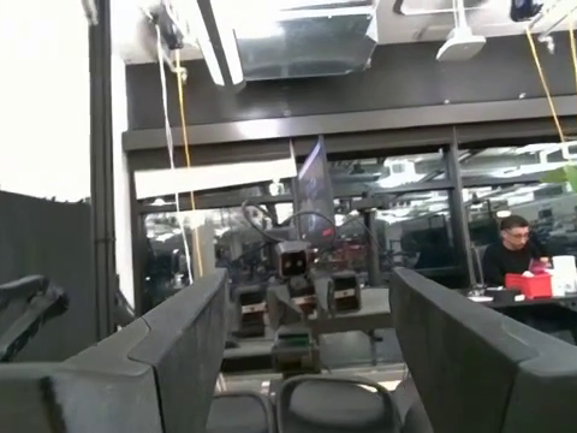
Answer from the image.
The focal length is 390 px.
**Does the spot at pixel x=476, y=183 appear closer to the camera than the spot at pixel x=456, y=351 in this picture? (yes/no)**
no

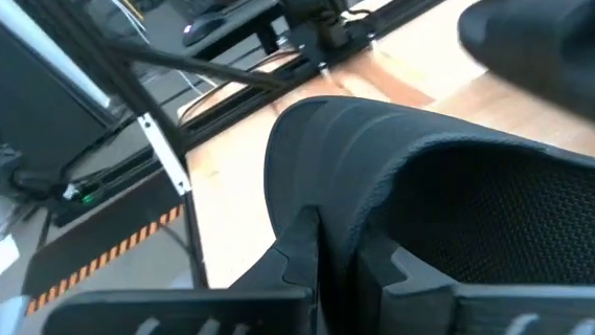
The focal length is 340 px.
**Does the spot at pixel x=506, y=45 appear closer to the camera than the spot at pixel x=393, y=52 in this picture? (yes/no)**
yes

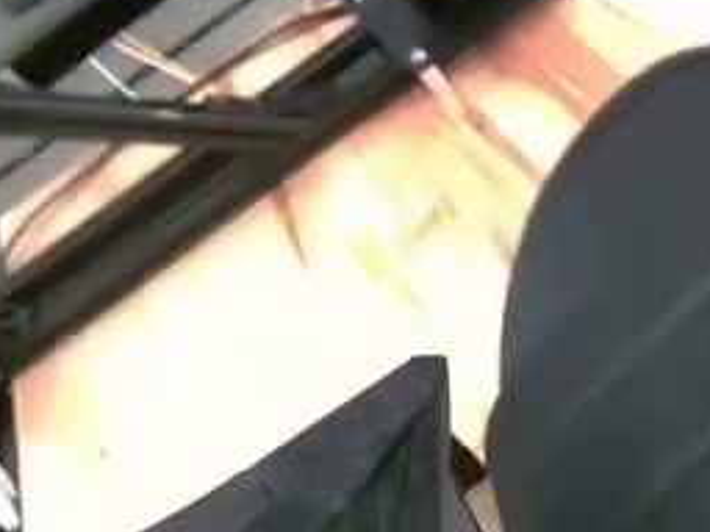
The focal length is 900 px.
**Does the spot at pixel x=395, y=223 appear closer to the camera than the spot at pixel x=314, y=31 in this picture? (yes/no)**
yes

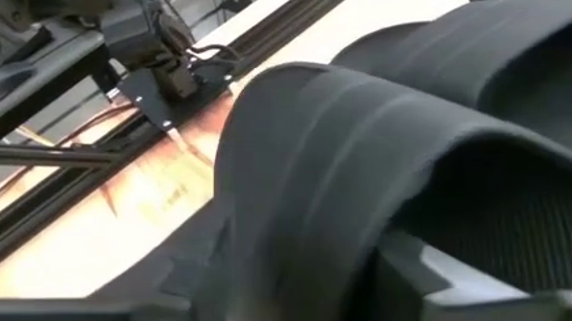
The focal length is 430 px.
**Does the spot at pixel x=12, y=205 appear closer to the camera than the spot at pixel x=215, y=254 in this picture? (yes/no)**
no

